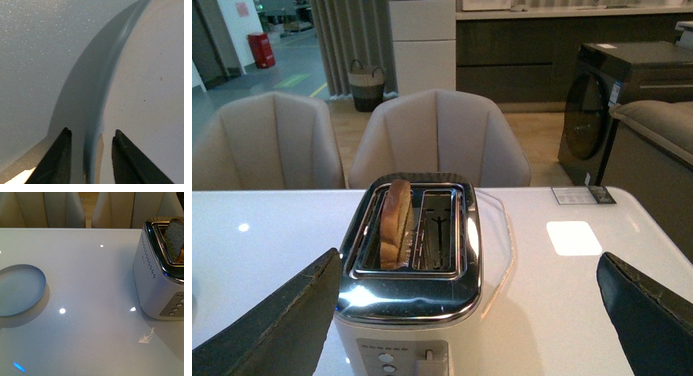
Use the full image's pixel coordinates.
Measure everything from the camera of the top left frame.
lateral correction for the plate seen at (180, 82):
right
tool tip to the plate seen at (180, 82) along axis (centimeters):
4
